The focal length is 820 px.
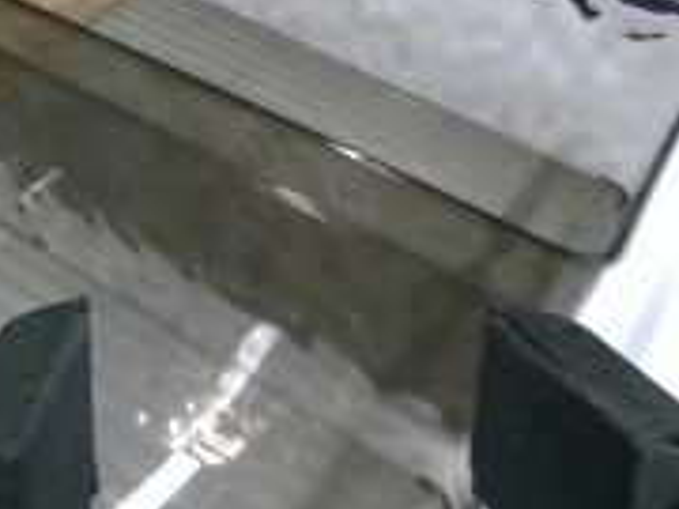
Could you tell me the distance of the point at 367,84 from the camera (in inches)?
14.77

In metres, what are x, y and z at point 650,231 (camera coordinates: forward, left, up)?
(0.338, -0.118, 0.008)

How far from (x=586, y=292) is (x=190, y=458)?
4.47 inches

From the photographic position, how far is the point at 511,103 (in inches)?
14.07

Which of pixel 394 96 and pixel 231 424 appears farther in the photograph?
pixel 394 96

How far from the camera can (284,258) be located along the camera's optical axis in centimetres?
21.9

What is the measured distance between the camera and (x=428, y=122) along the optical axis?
36.4 centimetres

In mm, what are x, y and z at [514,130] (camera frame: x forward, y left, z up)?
(364, -72, 52)

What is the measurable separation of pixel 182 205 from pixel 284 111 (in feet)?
0.445

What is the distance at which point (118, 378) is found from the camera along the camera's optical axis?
0.241 metres

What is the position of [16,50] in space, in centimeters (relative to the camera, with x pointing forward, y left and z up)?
(24.6, 10.0, 6.3)

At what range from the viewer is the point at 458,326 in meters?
0.202

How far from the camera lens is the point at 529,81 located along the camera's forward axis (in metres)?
0.348

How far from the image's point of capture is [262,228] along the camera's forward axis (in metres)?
0.216

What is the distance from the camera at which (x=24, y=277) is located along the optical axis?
0.261 m

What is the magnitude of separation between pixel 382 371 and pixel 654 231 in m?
0.158

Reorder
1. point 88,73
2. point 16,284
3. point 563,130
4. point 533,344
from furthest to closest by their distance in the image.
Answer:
point 563,130
point 16,284
point 88,73
point 533,344

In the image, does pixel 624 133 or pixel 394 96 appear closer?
pixel 624 133

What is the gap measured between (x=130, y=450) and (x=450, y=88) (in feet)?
0.710

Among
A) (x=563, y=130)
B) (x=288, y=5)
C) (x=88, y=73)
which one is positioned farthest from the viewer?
(x=288, y=5)

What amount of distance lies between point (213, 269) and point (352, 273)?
0.050 metres

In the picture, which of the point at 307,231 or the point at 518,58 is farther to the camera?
the point at 518,58

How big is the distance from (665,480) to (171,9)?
0.363m
